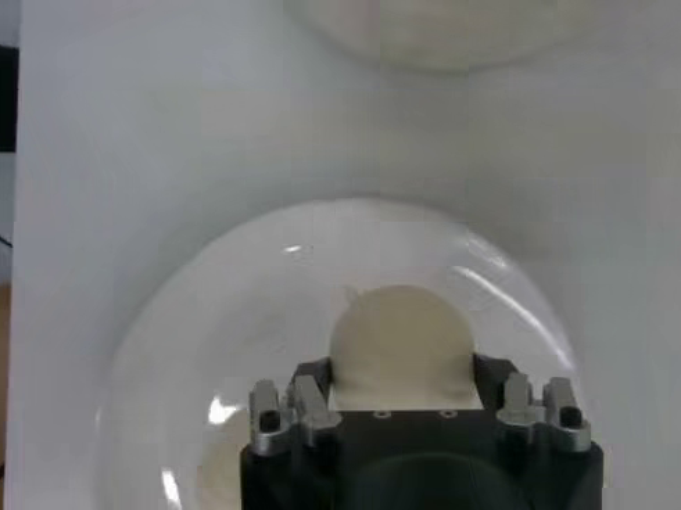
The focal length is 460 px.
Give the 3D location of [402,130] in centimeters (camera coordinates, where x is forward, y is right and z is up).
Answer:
(31.9, 4.4, 8.7)

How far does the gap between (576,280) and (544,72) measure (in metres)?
0.155

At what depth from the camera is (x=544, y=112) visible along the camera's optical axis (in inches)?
12.79

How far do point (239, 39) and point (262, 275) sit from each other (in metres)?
0.161

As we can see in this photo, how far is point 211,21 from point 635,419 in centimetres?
41.4

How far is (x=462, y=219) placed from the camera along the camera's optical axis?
1.041 ft

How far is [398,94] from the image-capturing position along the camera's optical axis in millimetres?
321

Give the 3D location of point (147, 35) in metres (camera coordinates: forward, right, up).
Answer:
(0.316, -0.127, 0.145)

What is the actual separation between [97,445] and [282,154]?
21.2cm

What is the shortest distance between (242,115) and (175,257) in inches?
4.08

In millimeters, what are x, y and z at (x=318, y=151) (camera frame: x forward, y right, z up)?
(316, -14, 70)

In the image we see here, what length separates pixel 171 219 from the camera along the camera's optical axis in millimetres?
310

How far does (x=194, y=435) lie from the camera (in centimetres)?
29.7

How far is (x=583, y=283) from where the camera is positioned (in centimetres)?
31.9

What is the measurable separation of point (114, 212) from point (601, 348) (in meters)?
0.350

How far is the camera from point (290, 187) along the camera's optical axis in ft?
1.031

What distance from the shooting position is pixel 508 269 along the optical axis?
29.9 centimetres

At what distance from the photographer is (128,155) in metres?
0.311
